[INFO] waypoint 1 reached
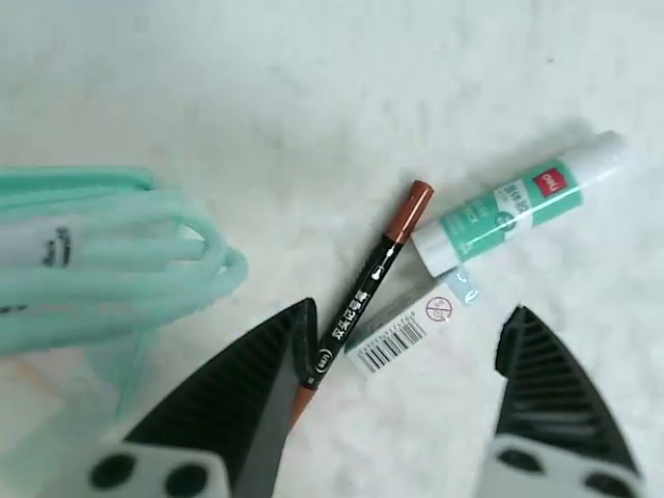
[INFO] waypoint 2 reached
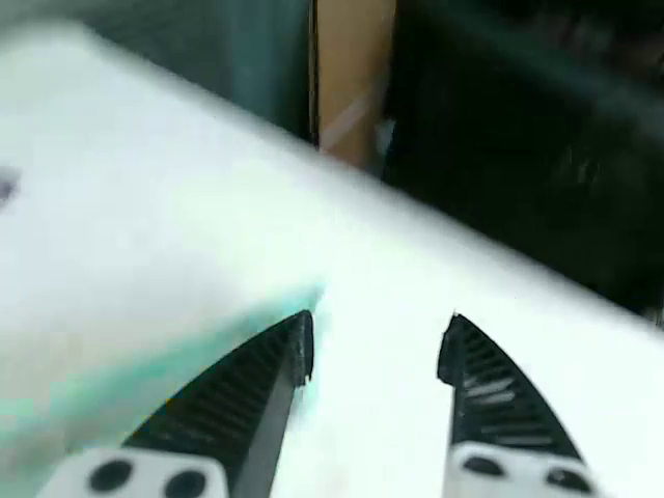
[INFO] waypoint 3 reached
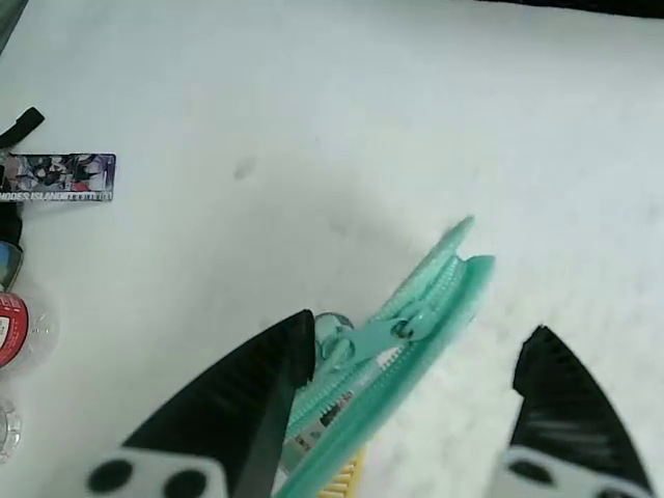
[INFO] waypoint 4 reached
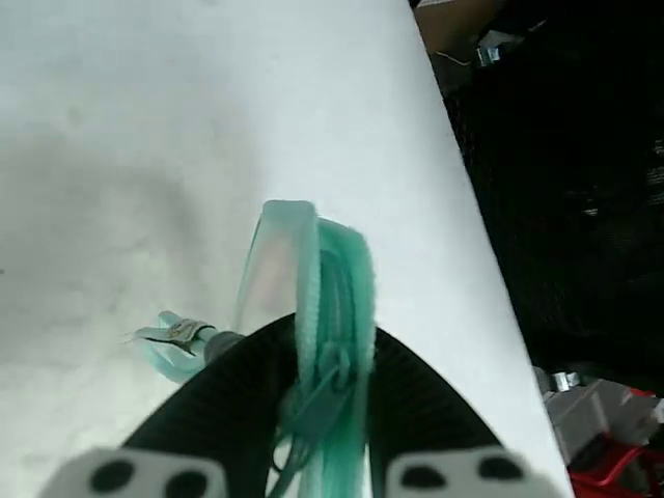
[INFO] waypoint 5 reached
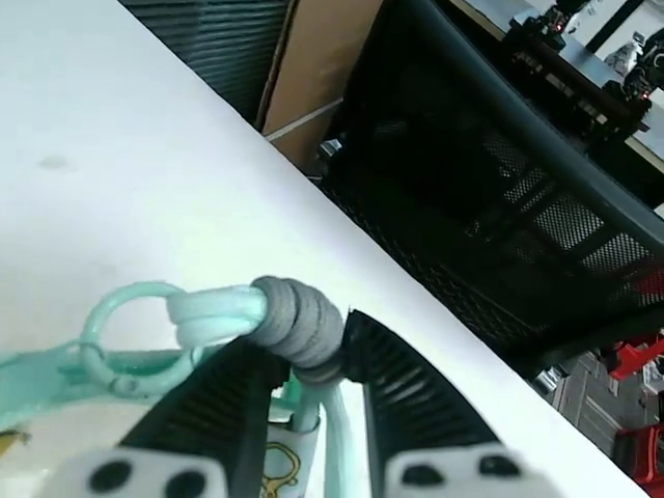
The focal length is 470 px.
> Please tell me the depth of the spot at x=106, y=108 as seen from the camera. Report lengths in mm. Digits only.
453
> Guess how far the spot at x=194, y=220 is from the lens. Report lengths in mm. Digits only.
419
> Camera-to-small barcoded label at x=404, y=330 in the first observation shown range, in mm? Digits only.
214
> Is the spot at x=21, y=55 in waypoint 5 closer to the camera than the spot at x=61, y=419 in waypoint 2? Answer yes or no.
no
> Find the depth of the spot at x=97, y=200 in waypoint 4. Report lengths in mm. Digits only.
313
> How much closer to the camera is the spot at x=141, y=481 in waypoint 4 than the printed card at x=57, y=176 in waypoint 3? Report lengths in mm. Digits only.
390
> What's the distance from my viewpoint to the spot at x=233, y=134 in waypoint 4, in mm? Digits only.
369
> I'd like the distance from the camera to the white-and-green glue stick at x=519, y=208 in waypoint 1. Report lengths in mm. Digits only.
192
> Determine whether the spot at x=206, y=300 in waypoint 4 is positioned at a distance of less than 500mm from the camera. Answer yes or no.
yes
